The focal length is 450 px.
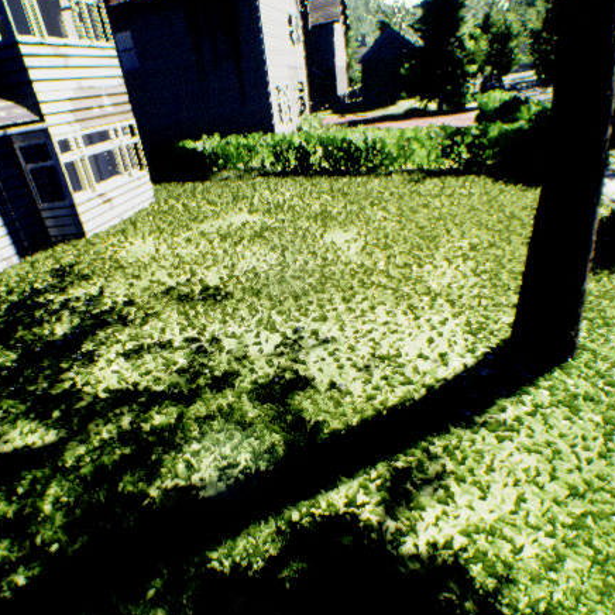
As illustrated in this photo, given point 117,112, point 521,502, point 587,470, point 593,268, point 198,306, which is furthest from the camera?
point 117,112

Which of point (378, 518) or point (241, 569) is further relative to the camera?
point (378, 518)

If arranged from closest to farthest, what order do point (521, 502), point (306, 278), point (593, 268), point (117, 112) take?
point (521, 502) → point (306, 278) → point (593, 268) → point (117, 112)

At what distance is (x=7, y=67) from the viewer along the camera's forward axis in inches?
401

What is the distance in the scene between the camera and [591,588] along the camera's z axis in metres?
3.57

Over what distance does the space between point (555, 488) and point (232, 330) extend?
15.5 feet

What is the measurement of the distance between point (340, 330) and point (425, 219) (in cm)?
678

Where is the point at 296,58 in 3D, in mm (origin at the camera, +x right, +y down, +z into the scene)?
(-770, -14334, 27984)

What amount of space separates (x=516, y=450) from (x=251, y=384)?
10.3 ft

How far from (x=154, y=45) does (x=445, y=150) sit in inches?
557

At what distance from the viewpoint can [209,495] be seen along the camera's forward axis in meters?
4.14

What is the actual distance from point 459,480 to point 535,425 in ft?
4.87

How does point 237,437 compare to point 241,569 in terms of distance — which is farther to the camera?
point 237,437

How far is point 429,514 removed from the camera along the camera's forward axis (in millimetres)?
4109

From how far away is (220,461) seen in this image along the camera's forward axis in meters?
4.47

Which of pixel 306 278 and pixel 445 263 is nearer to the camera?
pixel 306 278

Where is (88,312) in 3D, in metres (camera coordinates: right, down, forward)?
(-3.99, 0.10, 7.88)

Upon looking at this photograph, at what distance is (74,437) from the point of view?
479 centimetres

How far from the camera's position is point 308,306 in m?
8.05

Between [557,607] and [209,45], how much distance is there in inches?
929

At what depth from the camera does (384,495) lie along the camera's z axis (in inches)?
166

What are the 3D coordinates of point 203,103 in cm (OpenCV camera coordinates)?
(-507, -969, 2240)

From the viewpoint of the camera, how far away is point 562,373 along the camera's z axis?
20.5 ft
